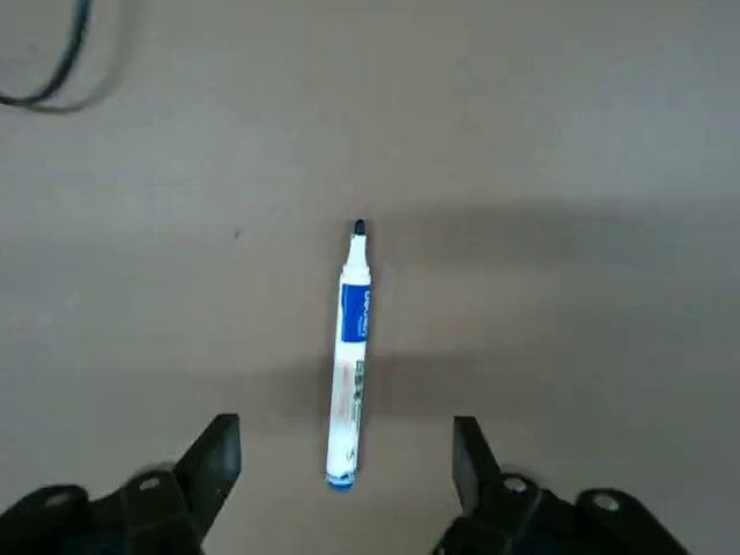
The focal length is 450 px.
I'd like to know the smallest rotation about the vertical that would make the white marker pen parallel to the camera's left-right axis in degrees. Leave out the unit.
86
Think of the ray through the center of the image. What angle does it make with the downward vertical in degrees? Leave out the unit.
8
